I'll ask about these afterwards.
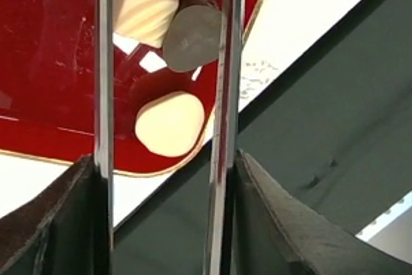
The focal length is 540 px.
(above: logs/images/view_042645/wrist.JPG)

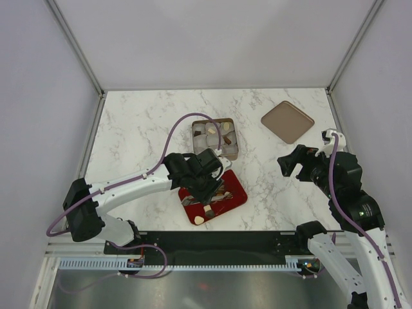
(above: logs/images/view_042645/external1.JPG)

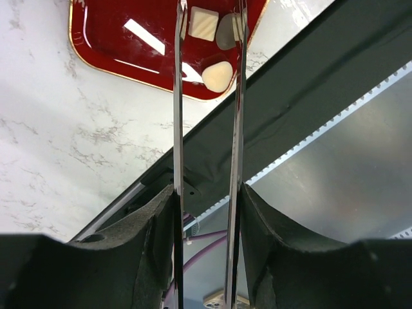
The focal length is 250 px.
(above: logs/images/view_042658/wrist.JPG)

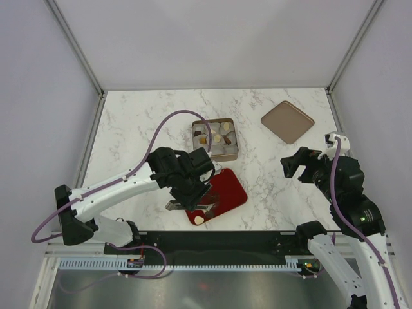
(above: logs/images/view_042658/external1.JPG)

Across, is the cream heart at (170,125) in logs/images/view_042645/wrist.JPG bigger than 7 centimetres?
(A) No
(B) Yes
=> A
